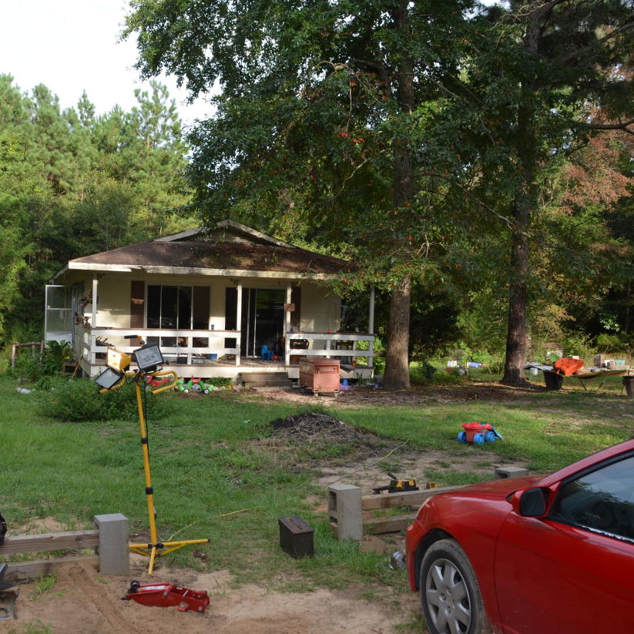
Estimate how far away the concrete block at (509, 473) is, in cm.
501.2
